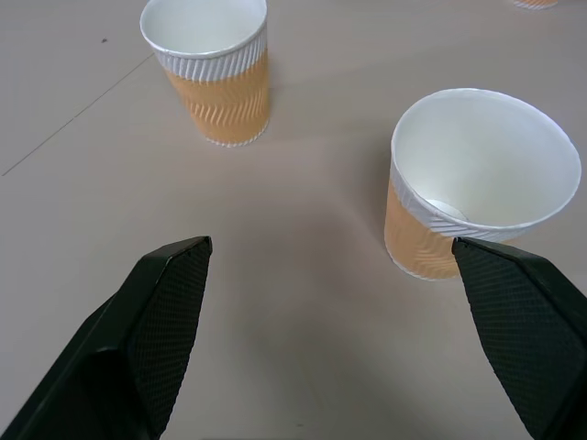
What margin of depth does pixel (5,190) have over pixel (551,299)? 0.194 meters
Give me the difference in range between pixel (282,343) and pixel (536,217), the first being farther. 0.051 meters
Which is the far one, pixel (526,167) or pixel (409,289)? pixel (409,289)
